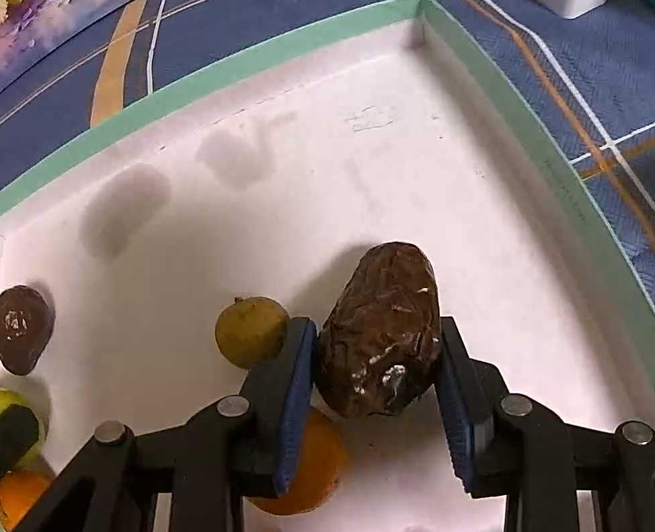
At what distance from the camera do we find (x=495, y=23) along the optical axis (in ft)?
0.583

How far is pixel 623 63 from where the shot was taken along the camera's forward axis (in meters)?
0.152

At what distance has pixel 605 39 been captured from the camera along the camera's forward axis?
16.1cm

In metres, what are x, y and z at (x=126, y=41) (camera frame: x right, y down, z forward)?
(-0.155, -0.161, 0.248)

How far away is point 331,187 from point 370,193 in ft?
0.054

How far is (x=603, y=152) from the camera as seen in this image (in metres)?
0.141

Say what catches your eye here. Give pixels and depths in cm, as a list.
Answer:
- dark brown avocado (381,346): 10.1 cm

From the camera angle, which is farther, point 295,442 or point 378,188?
point 378,188

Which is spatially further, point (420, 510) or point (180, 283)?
point (180, 283)

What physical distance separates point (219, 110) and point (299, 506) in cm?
17.3

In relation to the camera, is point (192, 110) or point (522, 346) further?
point (192, 110)

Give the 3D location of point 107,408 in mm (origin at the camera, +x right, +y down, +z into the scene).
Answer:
(-95, 63, 153)

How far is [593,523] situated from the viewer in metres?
0.095

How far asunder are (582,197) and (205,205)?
14.9cm

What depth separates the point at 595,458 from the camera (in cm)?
6.3

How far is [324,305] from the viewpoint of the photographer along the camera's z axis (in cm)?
14.7

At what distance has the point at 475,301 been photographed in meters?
0.135

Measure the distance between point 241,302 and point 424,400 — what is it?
6.8cm
